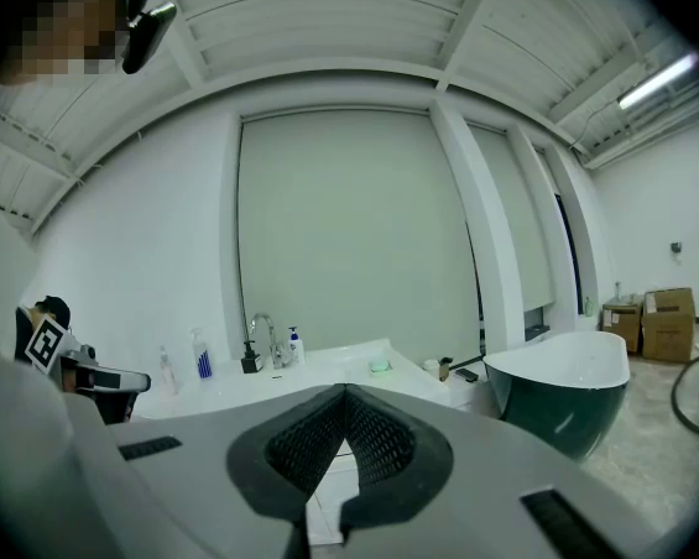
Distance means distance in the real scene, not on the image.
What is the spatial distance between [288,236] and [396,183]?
0.772 metres

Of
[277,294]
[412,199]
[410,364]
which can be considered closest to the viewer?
[410,364]

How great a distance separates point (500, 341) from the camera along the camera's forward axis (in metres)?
0.956

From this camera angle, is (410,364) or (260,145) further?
(260,145)

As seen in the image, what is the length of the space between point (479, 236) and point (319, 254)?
3.416 feet

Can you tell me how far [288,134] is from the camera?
111.2 centimetres

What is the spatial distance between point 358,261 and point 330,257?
157mm

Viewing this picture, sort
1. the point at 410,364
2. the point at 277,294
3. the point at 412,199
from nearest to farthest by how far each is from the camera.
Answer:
the point at 410,364 → the point at 277,294 → the point at 412,199

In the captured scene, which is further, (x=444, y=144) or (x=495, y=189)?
(x=444, y=144)

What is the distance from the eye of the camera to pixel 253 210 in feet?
3.395

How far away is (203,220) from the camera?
83.1 cm

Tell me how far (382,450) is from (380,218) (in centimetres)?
115.2

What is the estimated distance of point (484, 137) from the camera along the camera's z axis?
4.219ft

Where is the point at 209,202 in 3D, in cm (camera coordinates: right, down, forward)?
(-76.0, -43.2, 84.6)

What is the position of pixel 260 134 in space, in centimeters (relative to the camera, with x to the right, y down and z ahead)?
(-63.9, -106.0, 109.3)

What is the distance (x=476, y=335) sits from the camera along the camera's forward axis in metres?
1.112

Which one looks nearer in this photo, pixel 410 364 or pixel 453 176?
pixel 410 364

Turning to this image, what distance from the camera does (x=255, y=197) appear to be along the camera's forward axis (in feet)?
3.427

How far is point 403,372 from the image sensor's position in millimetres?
527

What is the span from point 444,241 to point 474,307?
1.624 ft

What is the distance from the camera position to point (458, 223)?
1171 mm

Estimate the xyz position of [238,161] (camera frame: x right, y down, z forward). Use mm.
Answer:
(-756, -817, 1055)

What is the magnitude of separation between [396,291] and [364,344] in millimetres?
404
